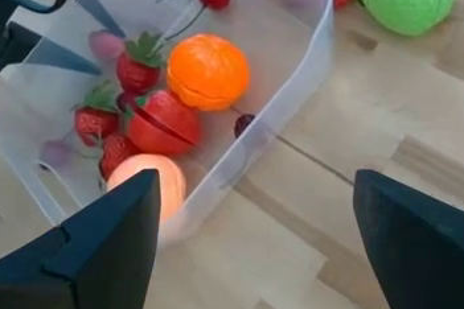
For the fingertips, which is closer: the orange ball or the tupperware? Answer in a sentence.

Between the orange ball and the tupperware, my fingertips are closest to the orange ball.

